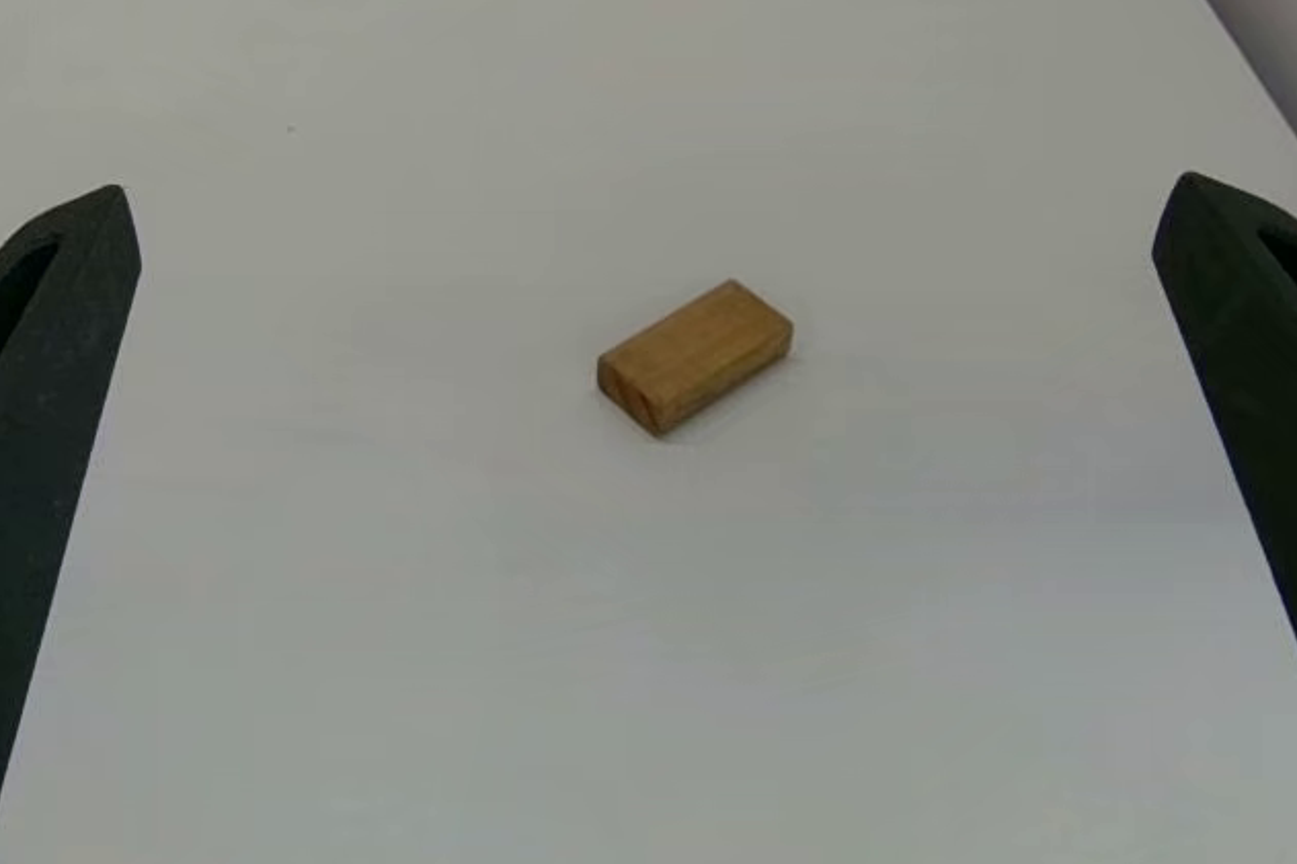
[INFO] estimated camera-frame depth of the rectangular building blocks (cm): 43.2
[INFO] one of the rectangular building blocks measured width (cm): 3.4
